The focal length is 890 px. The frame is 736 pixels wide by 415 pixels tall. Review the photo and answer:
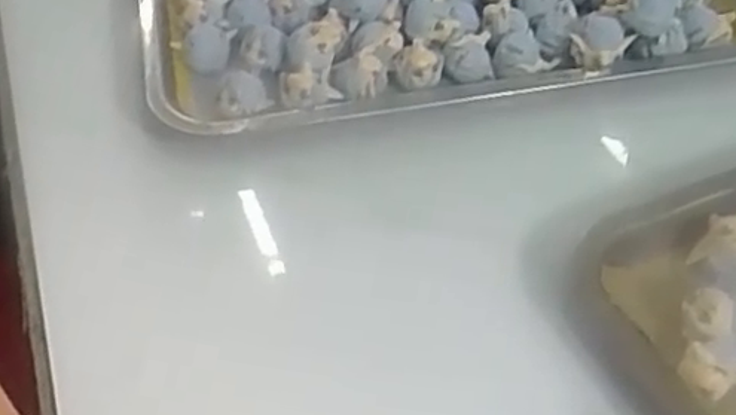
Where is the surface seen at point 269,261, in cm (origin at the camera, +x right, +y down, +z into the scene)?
(-5.1, 2.8, 46.1)

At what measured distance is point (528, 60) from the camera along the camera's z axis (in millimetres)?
501

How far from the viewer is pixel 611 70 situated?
489 mm

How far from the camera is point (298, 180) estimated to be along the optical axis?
0.46 metres

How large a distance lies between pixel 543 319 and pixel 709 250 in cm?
7.9

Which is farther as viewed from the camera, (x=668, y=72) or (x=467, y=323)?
(x=668, y=72)

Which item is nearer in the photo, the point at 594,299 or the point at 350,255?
the point at 594,299

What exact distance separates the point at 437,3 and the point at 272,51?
0.321 feet

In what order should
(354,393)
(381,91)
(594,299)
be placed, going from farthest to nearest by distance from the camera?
(381,91) > (354,393) > (594,299)

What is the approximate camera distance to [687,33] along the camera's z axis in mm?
500

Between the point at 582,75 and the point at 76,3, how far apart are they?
31.6cm

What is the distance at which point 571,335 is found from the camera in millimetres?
388

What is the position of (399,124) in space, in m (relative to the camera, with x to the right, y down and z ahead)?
(0.016, -0.043, 0.468)

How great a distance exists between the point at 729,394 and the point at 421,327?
13.3cm

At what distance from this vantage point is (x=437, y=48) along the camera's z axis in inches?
19.49

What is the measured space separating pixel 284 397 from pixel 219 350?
0.04 metres

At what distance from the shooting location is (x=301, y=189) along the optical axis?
456mm

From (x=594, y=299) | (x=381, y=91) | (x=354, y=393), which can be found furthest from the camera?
(x=381, y=91)

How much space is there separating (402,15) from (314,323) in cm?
17.9

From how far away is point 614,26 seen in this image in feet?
1.64

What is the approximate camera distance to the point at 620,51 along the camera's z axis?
494 millimetres

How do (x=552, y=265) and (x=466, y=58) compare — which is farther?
(x=466, y=58)

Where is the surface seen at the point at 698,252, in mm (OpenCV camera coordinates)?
(144, 19, 409)
